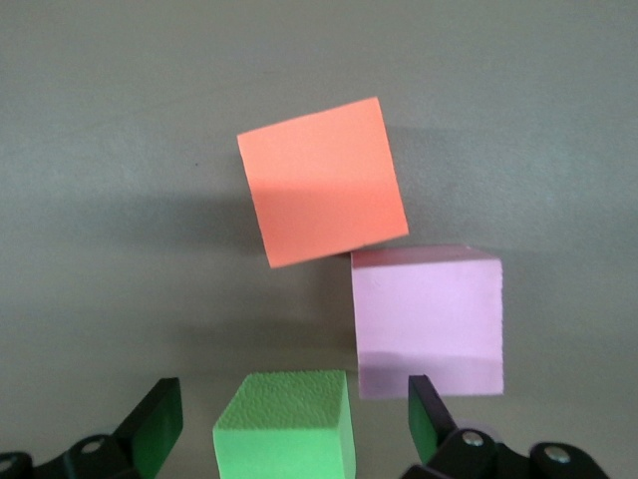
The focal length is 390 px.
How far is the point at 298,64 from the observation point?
8.42 inches

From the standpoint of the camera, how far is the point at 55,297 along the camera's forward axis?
0.813 feet

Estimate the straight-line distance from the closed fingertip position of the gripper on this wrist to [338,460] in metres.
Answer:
0.043

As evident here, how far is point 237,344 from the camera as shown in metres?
0.237

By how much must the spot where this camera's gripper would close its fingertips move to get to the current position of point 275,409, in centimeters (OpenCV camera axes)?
(-1.2, 2.5, 2.9)

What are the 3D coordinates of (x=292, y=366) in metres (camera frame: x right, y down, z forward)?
(-0.018, 0.077, 0.235)

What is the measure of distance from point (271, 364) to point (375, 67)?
7.19 inches

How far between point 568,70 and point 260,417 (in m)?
0.236

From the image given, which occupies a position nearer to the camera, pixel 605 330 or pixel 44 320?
pixel 605 330

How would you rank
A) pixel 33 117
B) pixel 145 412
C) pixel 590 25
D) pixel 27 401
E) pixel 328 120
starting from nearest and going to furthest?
pixel 145 412
pixel 328 120
pixel 590 25
pixel 33 117
pixel 27 401

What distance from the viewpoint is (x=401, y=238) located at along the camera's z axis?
218 mm

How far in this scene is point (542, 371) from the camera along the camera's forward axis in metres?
0.218

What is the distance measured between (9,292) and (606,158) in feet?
1.204

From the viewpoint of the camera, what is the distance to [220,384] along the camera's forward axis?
0.242 metres

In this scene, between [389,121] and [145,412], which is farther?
[389,121]

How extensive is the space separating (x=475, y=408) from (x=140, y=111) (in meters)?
0.265

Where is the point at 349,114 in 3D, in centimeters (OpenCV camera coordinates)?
(1.1, -5.2, 15.7)

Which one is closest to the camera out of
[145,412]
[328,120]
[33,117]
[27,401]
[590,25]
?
[145,412]

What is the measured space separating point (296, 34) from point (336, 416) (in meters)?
0.201

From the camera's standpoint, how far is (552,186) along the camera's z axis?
20.6 centimetres

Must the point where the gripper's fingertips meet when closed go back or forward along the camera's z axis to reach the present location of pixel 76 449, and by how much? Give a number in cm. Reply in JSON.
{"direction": "back", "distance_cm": 6.3}

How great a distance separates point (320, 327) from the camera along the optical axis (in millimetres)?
230

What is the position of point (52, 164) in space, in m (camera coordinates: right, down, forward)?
(-0.167, -0.048, 0.237)

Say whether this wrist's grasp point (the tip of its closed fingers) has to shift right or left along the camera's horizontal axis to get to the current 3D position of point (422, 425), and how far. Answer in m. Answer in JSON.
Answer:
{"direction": "right", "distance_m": 0.044}

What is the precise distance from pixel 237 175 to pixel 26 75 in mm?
145

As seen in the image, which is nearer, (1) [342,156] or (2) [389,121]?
(1) [342,156]

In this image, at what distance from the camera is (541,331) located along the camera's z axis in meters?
0.216
